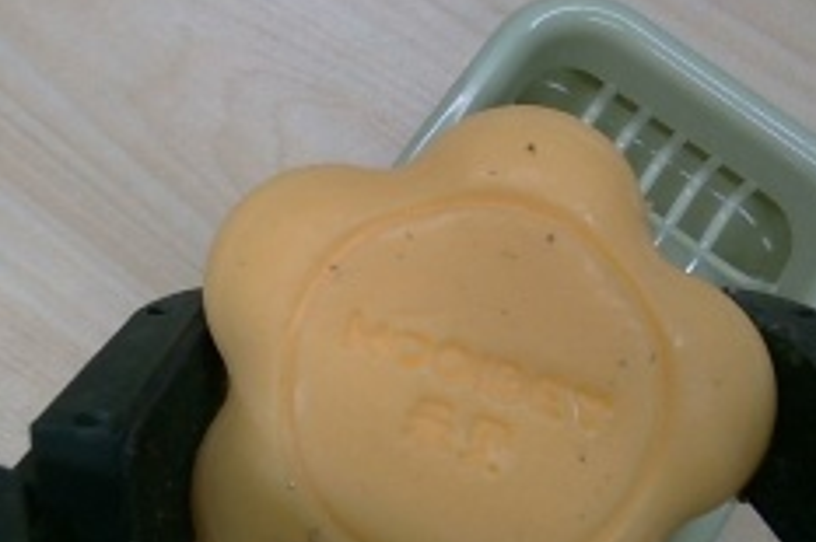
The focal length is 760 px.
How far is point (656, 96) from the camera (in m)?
0.154
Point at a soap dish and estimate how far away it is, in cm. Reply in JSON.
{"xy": [761, 222], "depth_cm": 16.3}
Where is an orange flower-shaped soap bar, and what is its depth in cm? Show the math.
Location: (499, 410)
Opposite edges: (207, 285), (732, 489)
Size in pixels = sqrt((732 - 207)**2 + (489 - 285)**2) = 563 px
True size ~ 5.8 cm
Distance = focal length * true size / size in pixels = 760 * 5.8 / 563 = 7.8 cm
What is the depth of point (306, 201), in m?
0.080
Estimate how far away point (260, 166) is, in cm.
17.2
